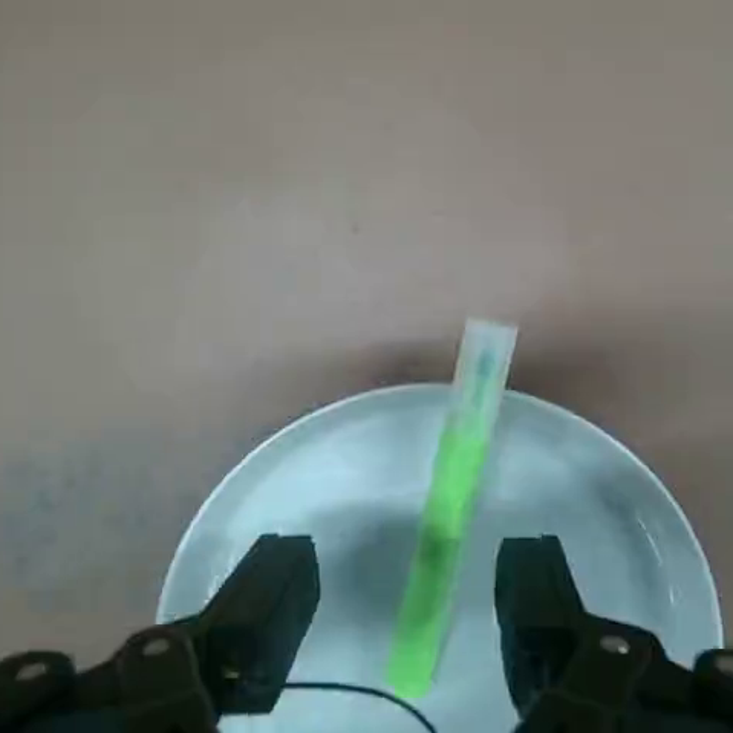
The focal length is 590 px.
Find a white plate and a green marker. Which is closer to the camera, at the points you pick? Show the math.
White plate: pixel (343, 478), depth ≈ 20.0 cm
Green marker: pixel (490, 343), depth ≈ 17.8 cm
Comparison: 17.8 < 20.0
Closer: green marker
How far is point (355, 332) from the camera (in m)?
0.203
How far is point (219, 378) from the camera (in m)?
0.203
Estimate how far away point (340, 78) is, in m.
0.199
